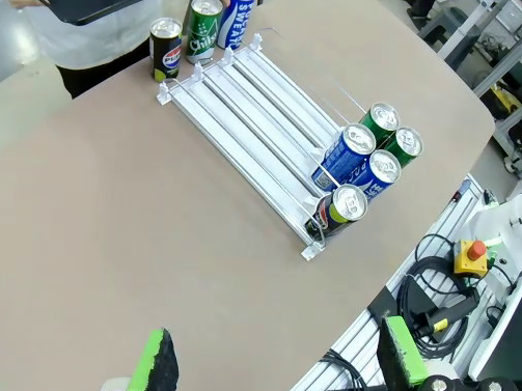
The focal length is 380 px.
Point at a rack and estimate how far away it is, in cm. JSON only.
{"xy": [251, 110], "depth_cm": 64.4}
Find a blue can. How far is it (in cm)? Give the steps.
Location: (378, 172)
Endpoints: (364, 162), (387, 186)
Span in pixels = sqrt((387 - 364)^2 + (186 - 162)^2) = 33 px
Physical span: about 4.7 cm
Distance from the camera = focal length * physical span / span in pixels = 380 * 4.7 / 33 = 54.1 cm
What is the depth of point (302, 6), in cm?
78.2
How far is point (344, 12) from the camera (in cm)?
81.0
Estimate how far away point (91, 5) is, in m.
0.484
